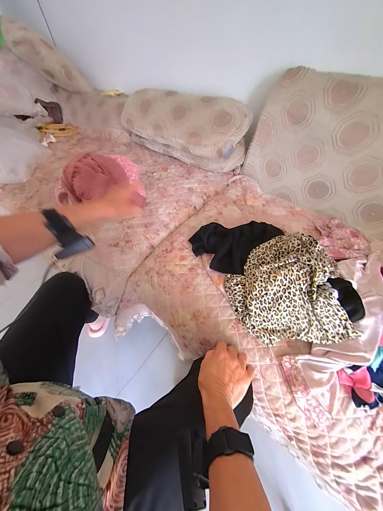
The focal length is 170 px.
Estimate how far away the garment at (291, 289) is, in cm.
40.2
